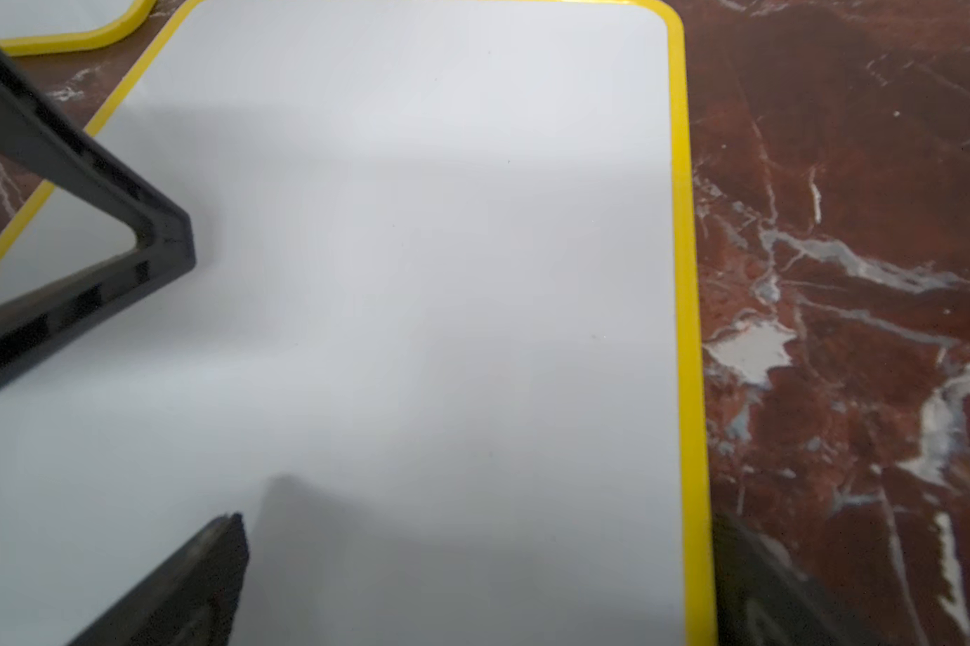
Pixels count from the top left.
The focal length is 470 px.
Question: Tell me how to nudge the arm so it's aiming right at the whiteboard at <411, 373>. I need it in centimetres. Return JSON. Count right and down as positive.
Answer: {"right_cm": -1.7, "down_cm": -1.2}

Question: How far does the hand have to reach forward to get level with the whiteboard at <411, 373> (centimetres)? Return JSON.
Answer: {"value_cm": 3.4}

